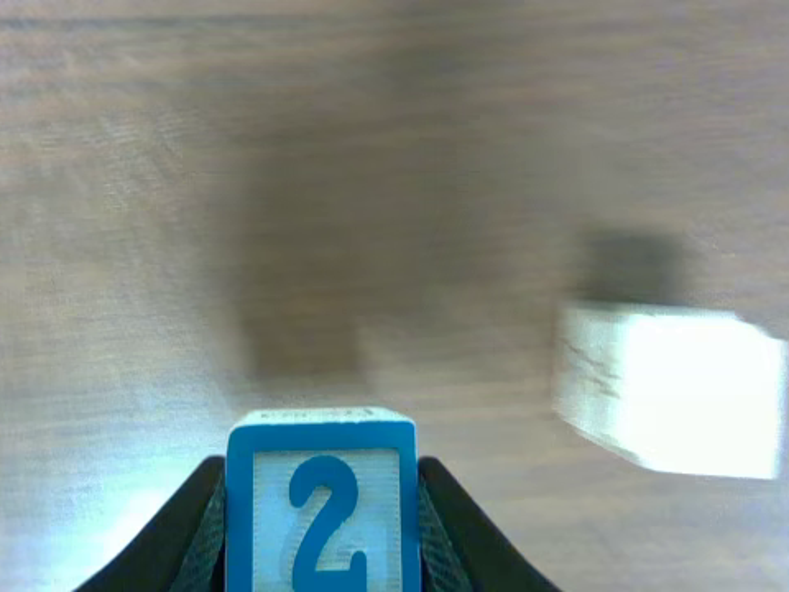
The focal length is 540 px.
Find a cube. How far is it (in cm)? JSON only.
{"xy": [673, 392], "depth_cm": 11.6}
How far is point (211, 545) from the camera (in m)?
0.08
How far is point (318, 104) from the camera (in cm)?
14.3
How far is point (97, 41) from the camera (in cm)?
14.0
